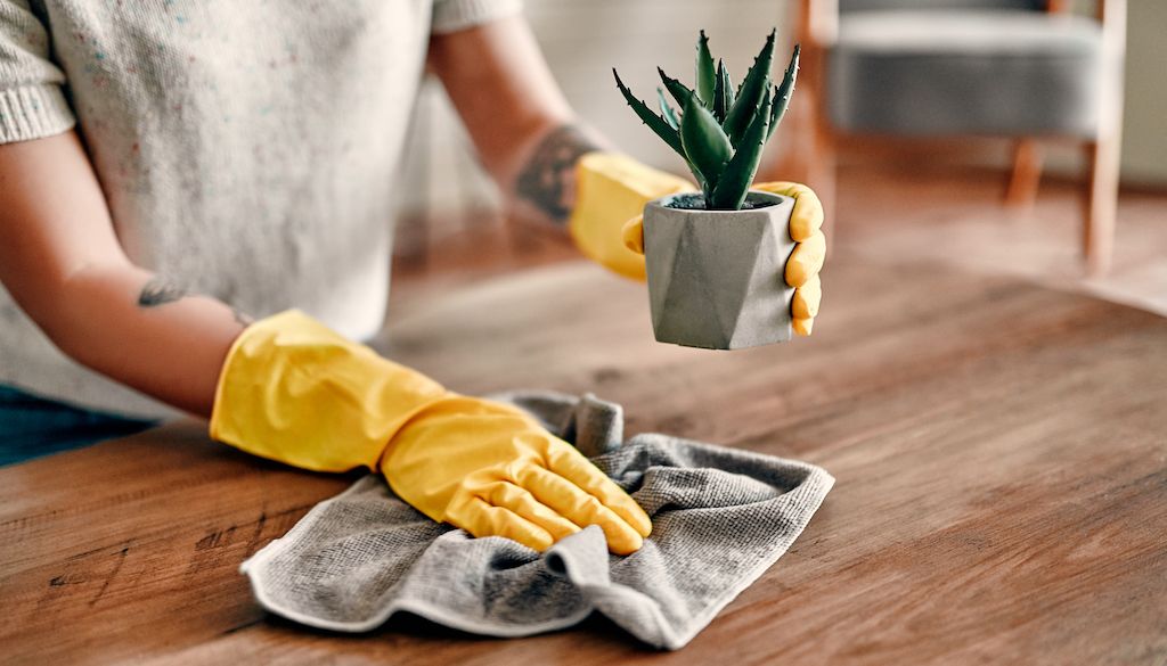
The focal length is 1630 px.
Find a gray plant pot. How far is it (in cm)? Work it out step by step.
Pixel: (719, 271)
Endpoints: (683, 194), (752, 345)
Size in the image = √((752 − 683)² + (345 − 194)²) = 166 px
Actual size ≈ 10.5 cm
Depth = focal length × actual size ÷ size in the image = 1630 × 10.5 ÷ 166 = 103.1 cm
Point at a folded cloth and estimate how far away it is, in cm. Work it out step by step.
Pixel: (572, 574)
Endpoints: (254, 583), (829, 490)
Size in the image = √((829 − 254)² + (583 − 490)²) = 582 px
Actual size ≈ 34.8 cm
Depth = focal length × actual size ÷ size in the image = 1630 × 34.8 ÷ 582 = 97.5 cm
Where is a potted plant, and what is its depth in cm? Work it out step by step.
Pixel: (725, 215)
Endpoints: (703, 33), (718, 347)
Size in the image = √((718 − 703)² + (347 − 33)²) = 314 px
Actual size ≈ 19.7 cm
Depth = focal length × actual size ÷ size in the image = 1630 × 19.7 ÷ 314 = 102.3 cm
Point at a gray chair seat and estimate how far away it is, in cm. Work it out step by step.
Pixel: (965, 73)
Endpoints: (827, 70), (1101, 77)
Size in the image = √((1101 − 827)² + (77 − 70)²) = 274 px
Actual size ≈ 45.4 cm
Depth = focal length × actual size ÷ size in the image = 1630 × 45.4 ÷ 274 = 270.1 cm
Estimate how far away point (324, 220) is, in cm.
144.9
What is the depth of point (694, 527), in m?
1.016
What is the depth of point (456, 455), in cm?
108.5
